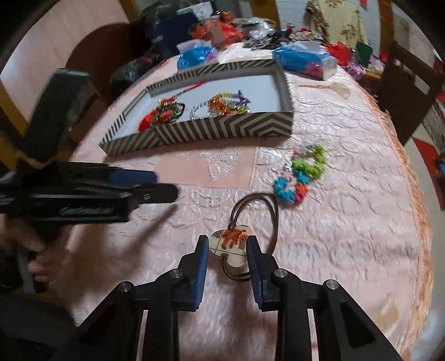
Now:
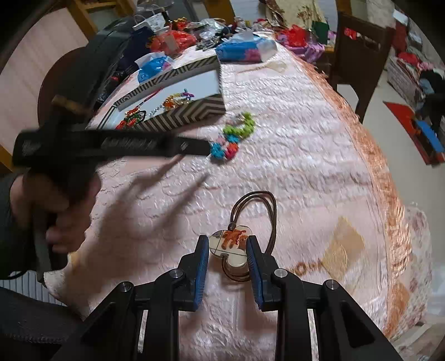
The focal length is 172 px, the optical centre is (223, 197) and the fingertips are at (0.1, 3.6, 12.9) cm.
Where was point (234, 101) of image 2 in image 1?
[300, 122]
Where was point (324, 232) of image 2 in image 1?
[373, 307]
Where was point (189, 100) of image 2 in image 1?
[245, 106]
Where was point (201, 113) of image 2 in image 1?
[262, 130]
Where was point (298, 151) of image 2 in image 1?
[368, 211]
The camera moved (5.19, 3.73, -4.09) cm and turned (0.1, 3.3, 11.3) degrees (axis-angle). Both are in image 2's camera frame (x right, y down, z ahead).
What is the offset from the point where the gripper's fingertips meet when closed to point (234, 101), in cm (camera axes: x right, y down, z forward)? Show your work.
Same point in image 1: (300, 122)
Lens distortion: too large to triangulate
Estimated depth ≈ 24.5 cm
Right of the camera ≈ 1.8 cm
Down from the camera ≈ -15.5 cm
Offset = (right, down, depth) - fingertips = (1.8, -15.5, 24.5) - (0.1, 3.6, 12.9) = (1.7, -19.1, 11.6) cm
Would the fingertips close on that exact spot? no
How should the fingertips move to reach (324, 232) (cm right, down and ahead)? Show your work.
Same point in image 1: (373, 307)
Lens distortion: too large to triangulate
Estimated depth ≈ 12.7 cm
Right of the camera ≈ 8.6 cm
Down from the camera ≈ 3.1 cm
Offset = (right, down, depth) - fingertips = (8.6, 3.1, 12.7) - (0.1, 3.6, 12.9) = (8.5, -0.5, -0.2) cm
Would the fingertips close on that exact spot? no
